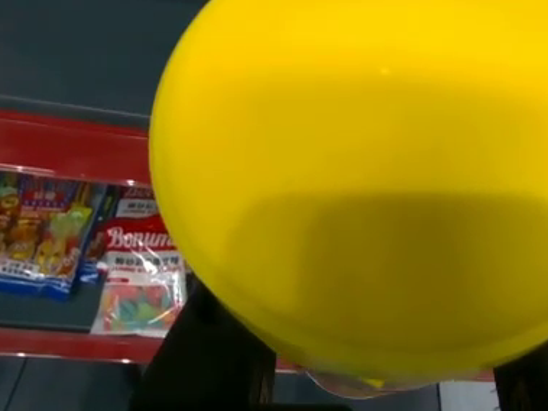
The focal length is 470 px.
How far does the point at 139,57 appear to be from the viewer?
0.371m

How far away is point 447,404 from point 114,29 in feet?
3.398

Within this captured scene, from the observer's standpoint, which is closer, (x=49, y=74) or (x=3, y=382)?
(x=49, y=74)

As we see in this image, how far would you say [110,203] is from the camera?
2.454ft

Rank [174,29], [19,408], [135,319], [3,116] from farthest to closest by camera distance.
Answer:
[19,408], [135,319], [174,29], [3,116]

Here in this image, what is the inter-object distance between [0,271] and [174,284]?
216 millimetres

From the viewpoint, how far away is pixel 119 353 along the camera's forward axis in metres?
0.677

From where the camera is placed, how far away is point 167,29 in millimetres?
397

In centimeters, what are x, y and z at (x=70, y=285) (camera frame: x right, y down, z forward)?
(-26.6, 10.7, 67.3)

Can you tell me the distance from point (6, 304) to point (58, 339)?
0.266 ft

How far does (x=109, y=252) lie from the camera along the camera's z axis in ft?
2.281

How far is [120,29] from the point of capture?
0.391 meters

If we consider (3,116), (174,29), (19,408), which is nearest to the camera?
(3,116)

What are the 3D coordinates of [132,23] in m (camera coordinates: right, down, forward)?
(-0.111, -0.144, 0.396)

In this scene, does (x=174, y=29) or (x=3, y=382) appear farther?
(x=3, y=382)

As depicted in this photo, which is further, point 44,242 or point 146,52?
point 44,242

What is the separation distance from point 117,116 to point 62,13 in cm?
12.7

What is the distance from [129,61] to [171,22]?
0.198 ft

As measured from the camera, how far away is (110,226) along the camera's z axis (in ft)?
2.343

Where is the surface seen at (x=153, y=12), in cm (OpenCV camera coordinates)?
(-9.7, -15.9, 40.9)

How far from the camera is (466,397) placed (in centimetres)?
107.3

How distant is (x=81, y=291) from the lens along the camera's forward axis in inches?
27.05

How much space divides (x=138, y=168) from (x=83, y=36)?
4.78 inches
